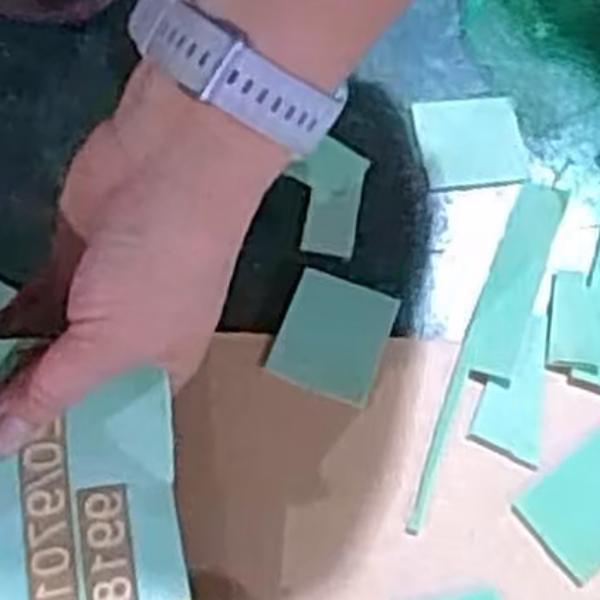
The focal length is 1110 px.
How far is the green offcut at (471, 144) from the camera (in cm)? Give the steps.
Endpoints: (417, 144), (525, 144)
Actual size ≈ 4.8 cm
Apparent size = 525 - 417 = 108 px
Distance = focal length · actual size / apparent size = 1110 · 4.8 / 108 = 49.3 cm
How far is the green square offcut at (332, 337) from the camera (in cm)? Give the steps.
Endpoints: (352, 282), (311, 393)
Actual size ≈ 4.8 cm
Apparent size = √((352 - 311)² + (393 - 282)²) = 118 px
Distance = focal length · actual size / apparent size = 1110 · 4.8 / 118 = 45.2 cm
